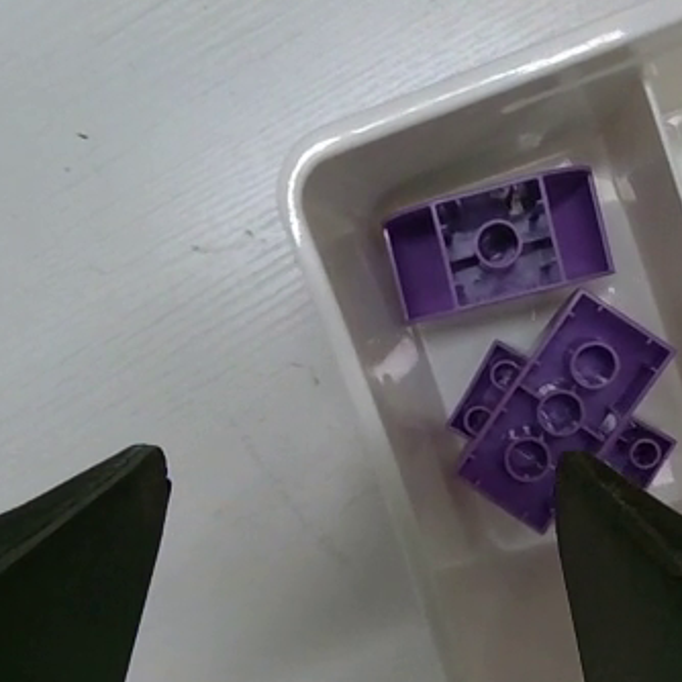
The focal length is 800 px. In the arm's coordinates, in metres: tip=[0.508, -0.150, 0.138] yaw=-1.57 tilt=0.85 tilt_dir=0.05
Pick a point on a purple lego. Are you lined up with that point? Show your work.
Purple lego: at (519, 237)
Going straight down, the gripper lands at: (369, 446)
Offset right in the image: about 0.038 m
Offset up in the image: about 0.052 m
Image right, in the arm's axes = (cos(yaw), sin(yaw)) = (cos(-1.57), sin(-1.57)) = (0.001, -1.000)
Image up, in the arm's axes = (-sin(yaw), cos(yaw)) = (1.000, 0.001)
Move = offset right * image right + offset up * image up = 0.038 * (0.001, -1.000) + 0.052 * (1.000, 0.001) = (0.052, -0.038) m
Goal = tip + move = (0.508, -0.150) + (0.052, -0.038) = (0.560, -0.188) m
Length of the move = sqrt(0.052^2 + (-0.038)^2) = 0.064 m
Lined up (within 0.02 m)? 0.064 >= 0.02, so no
